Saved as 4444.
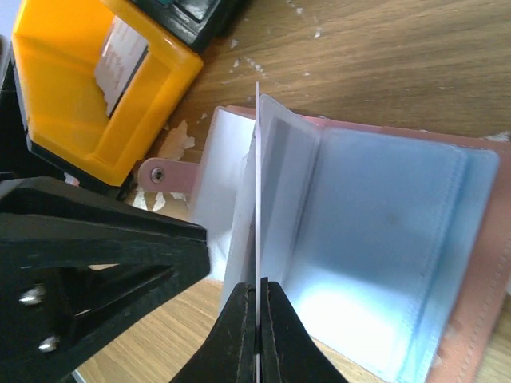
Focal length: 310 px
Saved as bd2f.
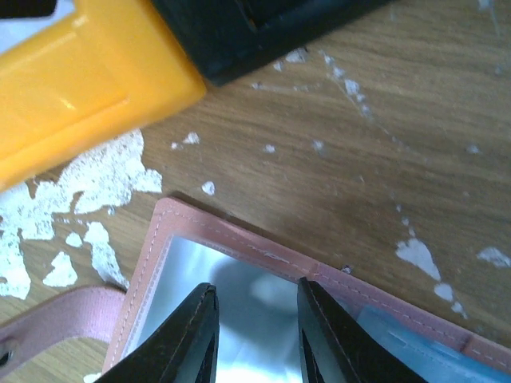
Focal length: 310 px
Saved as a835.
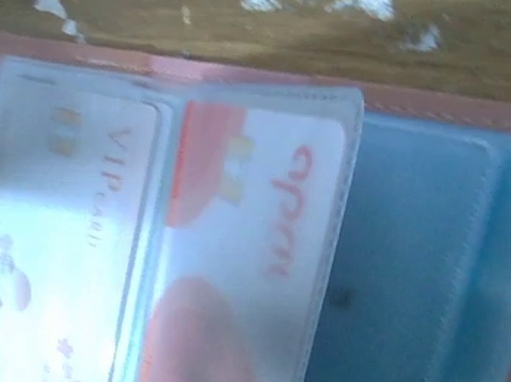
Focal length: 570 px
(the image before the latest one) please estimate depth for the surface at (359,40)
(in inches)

approx. 3.6 inches

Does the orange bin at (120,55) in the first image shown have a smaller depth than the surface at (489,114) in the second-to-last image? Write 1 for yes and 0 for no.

0

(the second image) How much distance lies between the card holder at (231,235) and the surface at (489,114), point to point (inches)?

approx. 3.2 inches

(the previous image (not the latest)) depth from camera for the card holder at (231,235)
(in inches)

approx. 4.1 inches

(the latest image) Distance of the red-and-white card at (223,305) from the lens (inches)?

approx. 3.9 inches

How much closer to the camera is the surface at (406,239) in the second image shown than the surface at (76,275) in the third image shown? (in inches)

1.9 inches

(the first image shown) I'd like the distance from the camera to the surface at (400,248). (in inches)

approx. 5.2 inches

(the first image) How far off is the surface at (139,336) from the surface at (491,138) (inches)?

approx. 10.8 inches

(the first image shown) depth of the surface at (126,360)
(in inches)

approx. 10.7 inches

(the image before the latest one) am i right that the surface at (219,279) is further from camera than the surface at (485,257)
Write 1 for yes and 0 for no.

1

